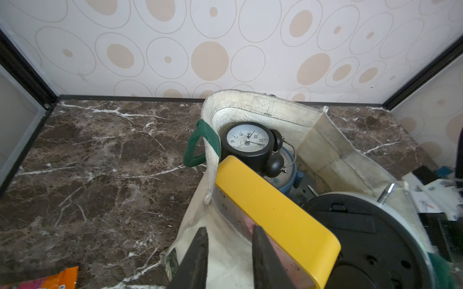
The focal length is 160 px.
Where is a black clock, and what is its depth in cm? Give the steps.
Pixel: (253, 142)
Edges: (222, 133), (283, 158)
Span in pixels = sqrt((283 - 222)^2 + (158 - 133)^2) = 66 px
Actual span: about 9.4 cm
Depth = focal length * actual span / span in pixels = 160 * 9.4 / 66 = 22.8 cm
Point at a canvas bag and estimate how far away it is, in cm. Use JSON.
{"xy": [349, 172], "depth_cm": 21.2}
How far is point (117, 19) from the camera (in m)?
0.34
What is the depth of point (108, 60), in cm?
40.6
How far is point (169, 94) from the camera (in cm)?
50.7
